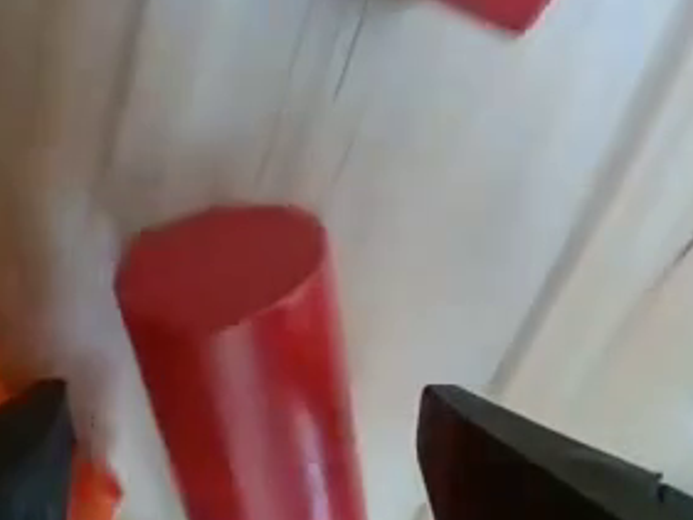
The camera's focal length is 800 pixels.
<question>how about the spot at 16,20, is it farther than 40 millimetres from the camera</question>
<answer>Yes.</answer>
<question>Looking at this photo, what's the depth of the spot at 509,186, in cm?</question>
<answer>13.8 centimetres.</answer>
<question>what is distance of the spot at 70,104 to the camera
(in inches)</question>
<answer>4.1 inches.</answer>
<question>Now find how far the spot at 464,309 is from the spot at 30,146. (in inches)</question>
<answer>3.2 inches.</answer>
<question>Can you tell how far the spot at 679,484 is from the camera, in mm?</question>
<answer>193 millimetres.</answer>
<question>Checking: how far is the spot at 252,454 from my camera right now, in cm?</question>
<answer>10.2 centimetres.</answer>
